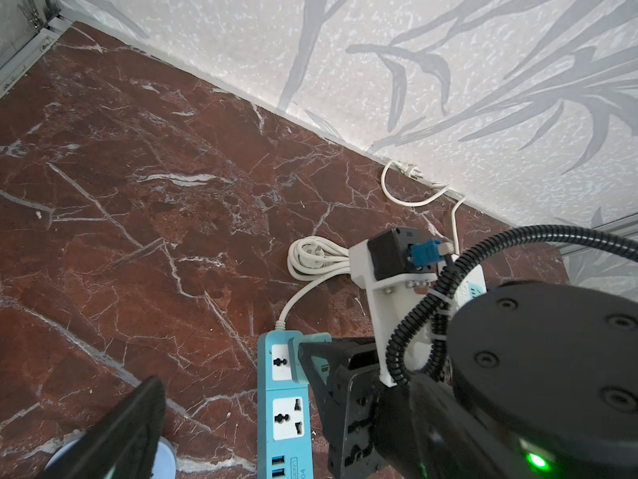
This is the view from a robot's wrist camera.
Query: In the gripper's frame of reference, is the blue power strip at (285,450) up or down from the jaws' axis, and how much?
Result: 8.0 inches down.
Query: how far do I still have to push forward to be even with the blue power strip
Result: 3.4 inches.
